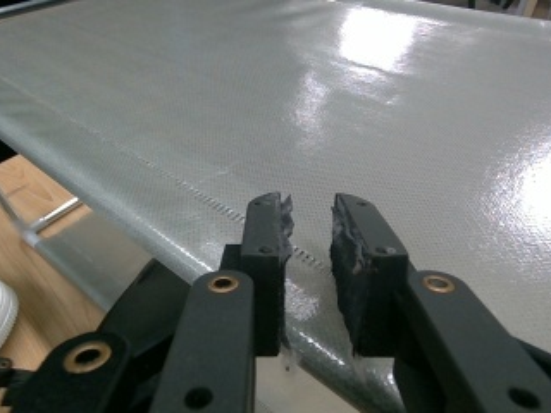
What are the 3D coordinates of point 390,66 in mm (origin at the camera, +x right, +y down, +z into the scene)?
(68, -83, 219)

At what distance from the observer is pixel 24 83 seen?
0.201m

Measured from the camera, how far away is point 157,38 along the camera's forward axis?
0.257 m

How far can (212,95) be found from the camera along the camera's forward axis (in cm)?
19.5

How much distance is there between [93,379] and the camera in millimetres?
53

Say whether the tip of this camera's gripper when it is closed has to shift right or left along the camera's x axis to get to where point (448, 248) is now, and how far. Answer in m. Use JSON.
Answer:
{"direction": "right", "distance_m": 0.037}

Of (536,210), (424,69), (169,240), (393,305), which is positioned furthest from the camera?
(424,69)

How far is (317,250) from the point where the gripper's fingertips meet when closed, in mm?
15

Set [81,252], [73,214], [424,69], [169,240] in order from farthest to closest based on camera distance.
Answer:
1. [73,214]
2. [81,252]
3. [424,69]
4. [169,240]

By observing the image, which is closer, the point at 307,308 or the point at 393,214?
the point at 307,308

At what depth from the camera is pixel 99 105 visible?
0.604 feet

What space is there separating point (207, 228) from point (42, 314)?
11.93 inches

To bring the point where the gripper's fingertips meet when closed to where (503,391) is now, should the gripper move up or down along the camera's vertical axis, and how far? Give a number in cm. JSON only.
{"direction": "down", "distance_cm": 1.7}

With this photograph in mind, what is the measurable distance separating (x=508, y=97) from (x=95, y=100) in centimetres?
20.6

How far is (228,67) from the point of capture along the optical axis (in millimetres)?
221

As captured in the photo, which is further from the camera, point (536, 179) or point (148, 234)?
point (536, 179)

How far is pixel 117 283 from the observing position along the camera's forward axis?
34.1 cm

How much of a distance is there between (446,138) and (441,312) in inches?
4.77

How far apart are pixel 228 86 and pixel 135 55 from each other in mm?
76

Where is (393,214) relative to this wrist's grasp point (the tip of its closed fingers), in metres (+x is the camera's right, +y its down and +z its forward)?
(0.027, -0.004, 0.003)

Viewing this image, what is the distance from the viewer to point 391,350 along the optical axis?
0.245 ft

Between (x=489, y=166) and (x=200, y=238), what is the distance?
11.8cm

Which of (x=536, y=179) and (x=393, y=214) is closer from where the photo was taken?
(x=393, y=214)

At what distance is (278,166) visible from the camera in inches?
5.62

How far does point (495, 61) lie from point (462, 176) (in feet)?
0.376

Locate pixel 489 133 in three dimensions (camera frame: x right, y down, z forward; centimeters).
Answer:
(9.4, -3.2, 16.3)

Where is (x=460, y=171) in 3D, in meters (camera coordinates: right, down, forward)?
(0.073, -0.014, 0.146)
